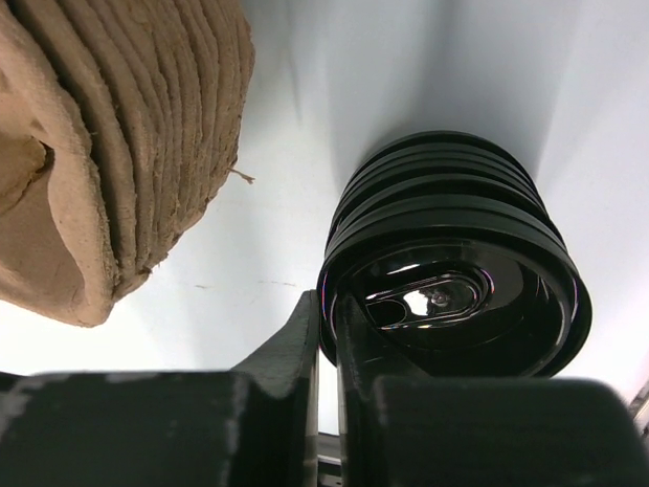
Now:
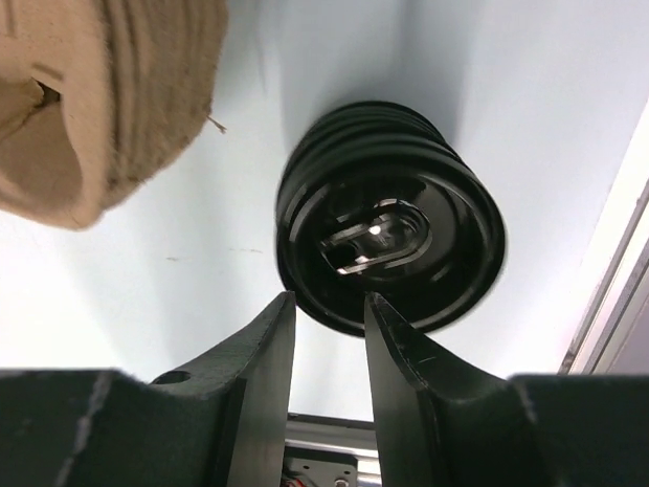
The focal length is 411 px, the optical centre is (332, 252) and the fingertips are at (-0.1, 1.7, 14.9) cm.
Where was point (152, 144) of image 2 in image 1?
[163, 229]
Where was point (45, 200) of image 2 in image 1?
[48, 290]
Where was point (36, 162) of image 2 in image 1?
[37, 243]
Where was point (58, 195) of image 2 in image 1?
[62, 284]
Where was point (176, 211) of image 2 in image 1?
[204, 240]
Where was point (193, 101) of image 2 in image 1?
[213, 160]
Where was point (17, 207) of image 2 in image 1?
[17, 298]
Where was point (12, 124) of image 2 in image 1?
[10, 196]
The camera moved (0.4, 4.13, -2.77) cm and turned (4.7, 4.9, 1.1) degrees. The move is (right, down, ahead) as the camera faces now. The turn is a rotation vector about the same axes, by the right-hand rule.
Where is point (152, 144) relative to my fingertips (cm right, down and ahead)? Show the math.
In image 1: (163, 229)
Lens distortion: small
With the camera's turn undone = (163, 229) rotated by (-4.7, -4.9, -1.1) degrees = (120, 266)
Disparity in y = 266 - 144 = 122 px
Pixels from centre = 266 - 252 = 14 px
Depth = (focal length * move down - pixels from centre * move ahead) / disparity = (411 * 4.13 - 14 * (-2.77)) / 122 = (1697.43 - (-38.78)) / 122 = 1736.21 / 122 = 14.2 cm
Right of the camera = (x - centre x) * depth / focal length = (152 - 332) * 14.2 / 411 = -6.2 cm
Down from the camera = (y - centre y) * depth / focal length = (144 - 252) * 14.2 / 411 = -3.7 cm
From the fingertips = (right, down, depth) - fingertips = (-6.2, -3.7, 14.2) - (-0.1, 1.7, 14.9) = (-6.1, -5.4, -0.7) cm
Would the fingertips close on that exact spot? no
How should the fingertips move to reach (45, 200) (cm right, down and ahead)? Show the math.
In image 1: (48, 290)
Lens distortion: small
With the camera's turn undone = (48, 290) rotated by (-4.7, -4.9, -1.1) degrees = (-10, 334)
Disparity in y = 334 - 200 = 134 px
Pixels from centre = 334 - 252 = 82 px
Depth = (focal length * move down - pixels from centre * move ahead) / disparity = (411 * 4.13 - 82 * (-2.77)) / 134 = (1697.43 - (-227.14)) / 134 = 1924.57 / 134 = 14.4 cm
Right of the camera = (x - centre x) * depth / focal length = (45 - 332) * 14.4 / 411 = -10.1 cm
Down from the camera = (y - centre y) * depth / focal length = (200 - 252) * 14.4 / 411 = -1.8 cm
From the fingertips = (right, down, depth) - fingertips = (-10.1, -1.8, 14.4) - (-0.1, 1.7, 14.9) = (-10.0, -3.5, -0.5) cm
Would the fingertips close on that exact spot? no
